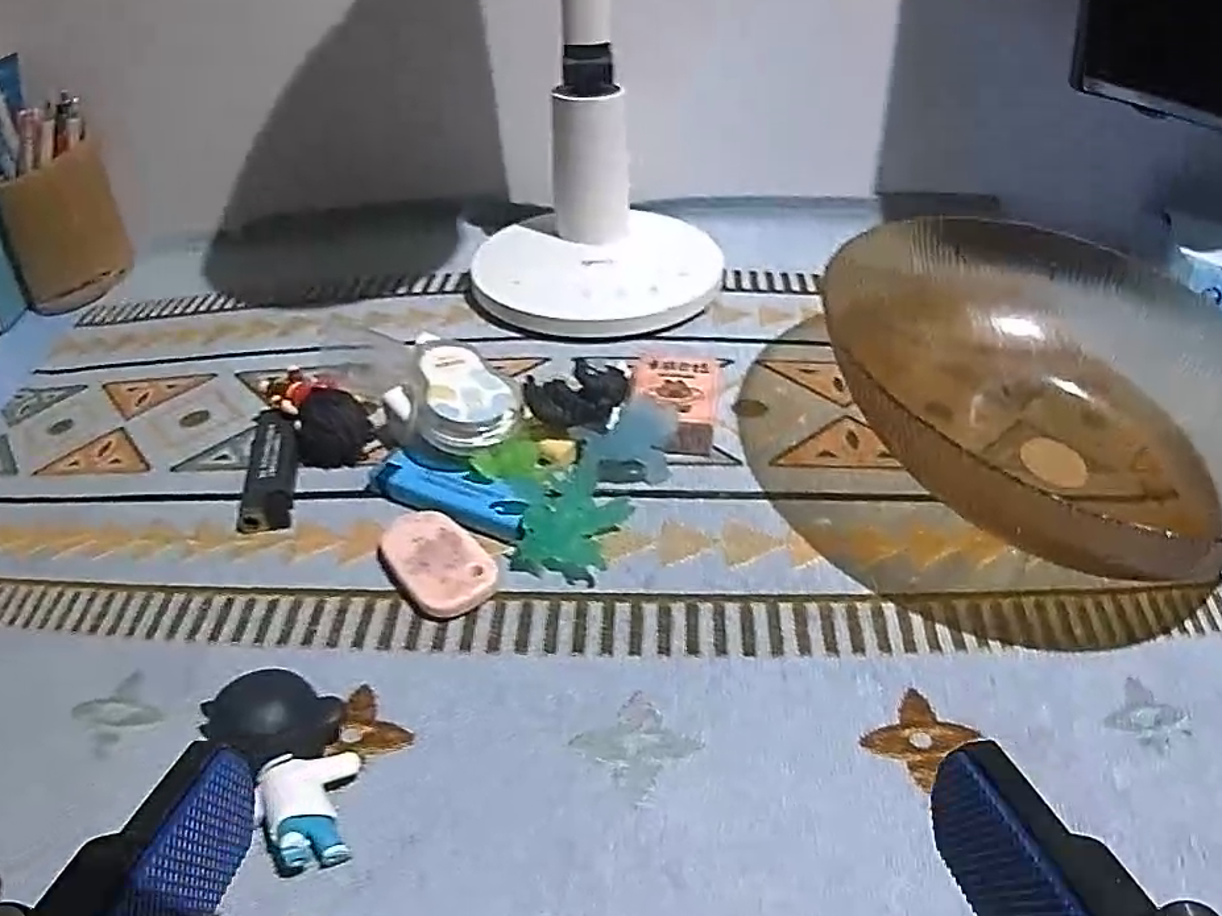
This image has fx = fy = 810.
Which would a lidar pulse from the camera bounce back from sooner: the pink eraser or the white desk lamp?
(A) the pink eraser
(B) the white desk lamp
(A) the pink eraser
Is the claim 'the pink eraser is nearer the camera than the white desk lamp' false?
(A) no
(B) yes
(A) no
